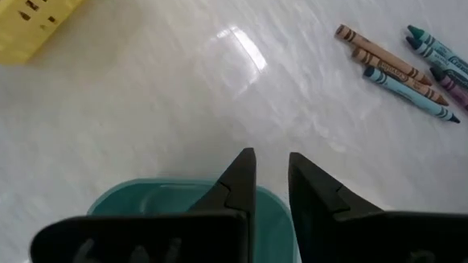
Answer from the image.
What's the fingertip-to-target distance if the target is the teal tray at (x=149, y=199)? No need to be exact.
11 centimetres
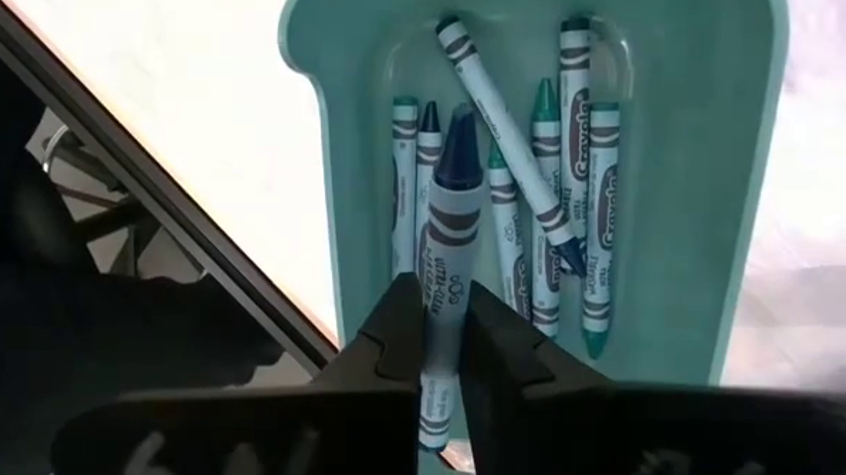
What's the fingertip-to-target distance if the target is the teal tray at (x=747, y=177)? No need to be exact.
7 centimetres
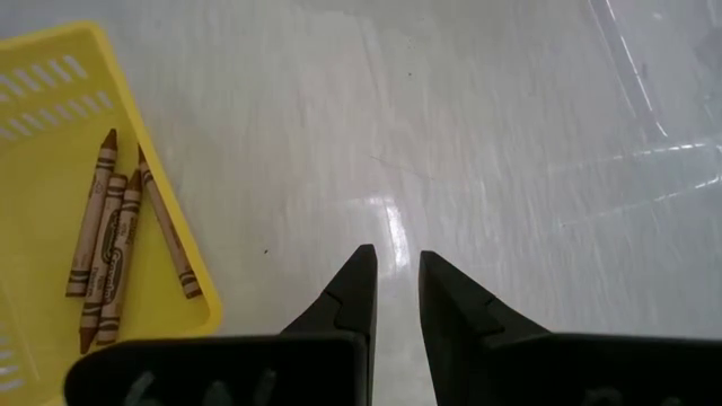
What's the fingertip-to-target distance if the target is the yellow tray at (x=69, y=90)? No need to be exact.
20 centimetres
